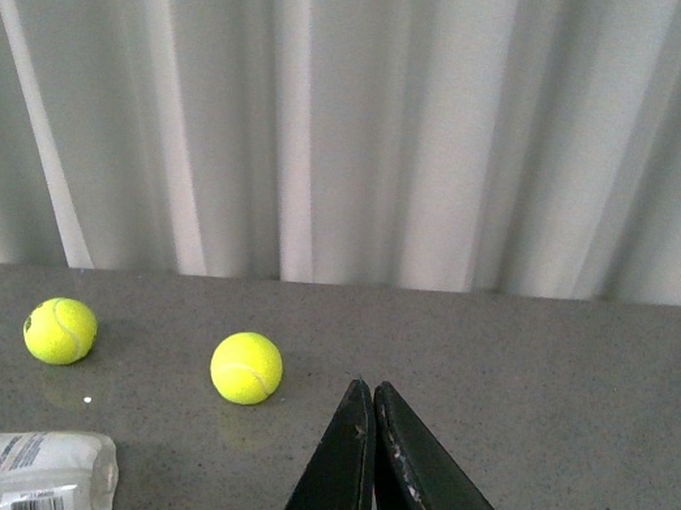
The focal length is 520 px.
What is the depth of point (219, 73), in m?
0.563
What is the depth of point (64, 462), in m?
0.373
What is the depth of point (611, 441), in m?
0.475
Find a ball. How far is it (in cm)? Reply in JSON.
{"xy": [245, 364], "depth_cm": 47.4}
